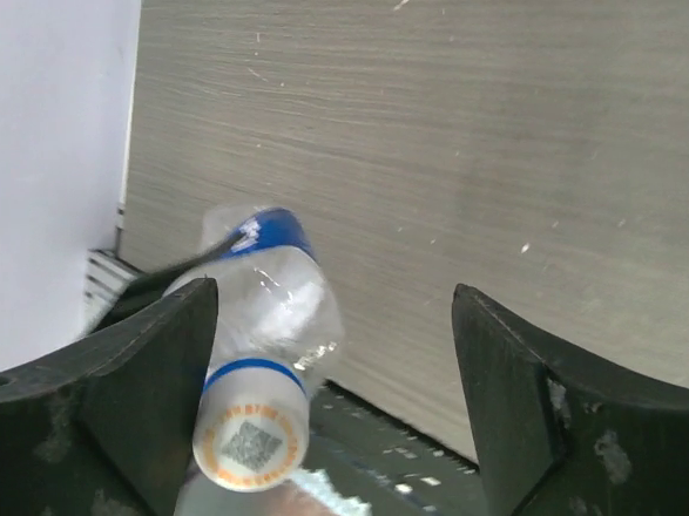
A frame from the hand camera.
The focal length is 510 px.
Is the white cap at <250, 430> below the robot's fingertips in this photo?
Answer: yes
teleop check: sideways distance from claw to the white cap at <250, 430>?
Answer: left by 0.020 meters
